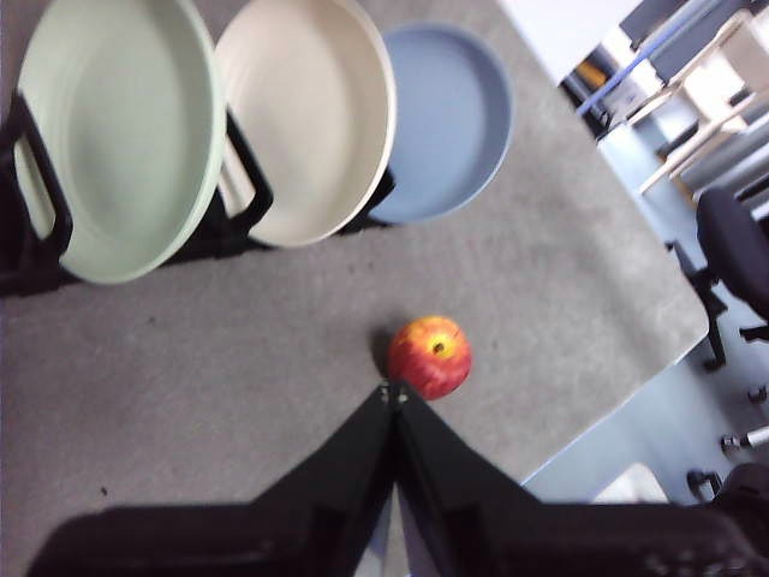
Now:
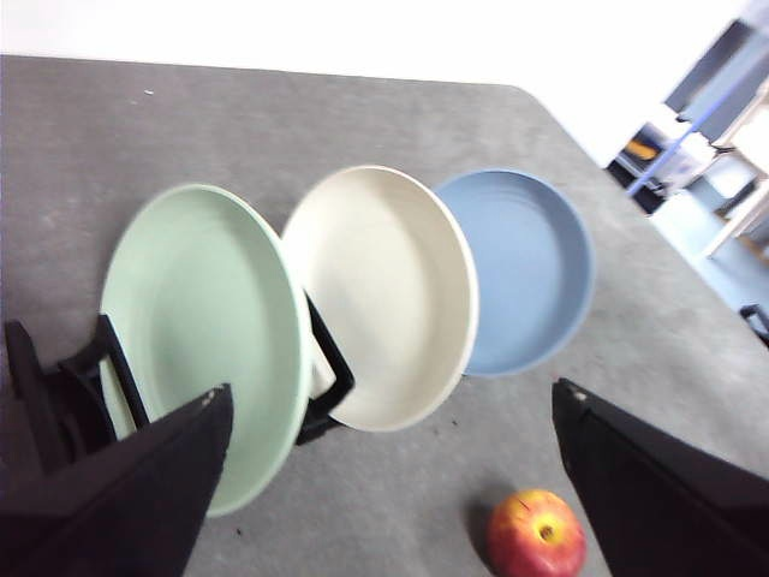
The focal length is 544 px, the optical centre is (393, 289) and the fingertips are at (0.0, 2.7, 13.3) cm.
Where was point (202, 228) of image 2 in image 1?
[124, 15]
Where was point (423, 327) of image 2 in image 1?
[343, 156]
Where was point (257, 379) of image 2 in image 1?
[171, 167]
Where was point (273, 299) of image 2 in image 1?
[189, 87]
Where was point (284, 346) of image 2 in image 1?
[196, 135]
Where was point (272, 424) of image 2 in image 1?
[177, 212]
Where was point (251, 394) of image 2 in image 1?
[163, 183]
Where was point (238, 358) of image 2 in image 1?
[154, 147]
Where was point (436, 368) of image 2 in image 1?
[350, 194]
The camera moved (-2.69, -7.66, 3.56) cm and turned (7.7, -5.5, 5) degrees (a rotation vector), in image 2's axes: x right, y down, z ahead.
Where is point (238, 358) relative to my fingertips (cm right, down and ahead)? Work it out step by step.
In image 1: (154, 147)
Lens distortion: small
With the camera's turn undone = (154, 147) rotated by (-7.7, 5.5, -5) degrees = (211, 244)
Parallax in y = 244 - 358 = -114 px
Pixels from centre = 244 - 289 = -45 px
Depth = (focal length * move down - pixels from centre * move ahead) / parallax = (544 * (-7.66) - (-45) * 3.56) / (-114) = (-4167.04 - (-160.2)) / (-114) = -4006.84 / (-114) = 35.1 cm
Right of the camera = (x - centre x) * depth / focal length = (238 - 393) * 35.1 / 544 = -10.0 cm
Down from the camera = (y - centre y) * depth / focal length = (358 - 289) * 35.1 / 544 = 4.5 cm
From the fingertips = (right, down, depth) - fingertips = (-10.0, 4.5, 35.1) - (0.0, 2.7, 13.3) = (-10.0, 1.8, 21.8) cm
Would the fingertips close on that exact spot? no
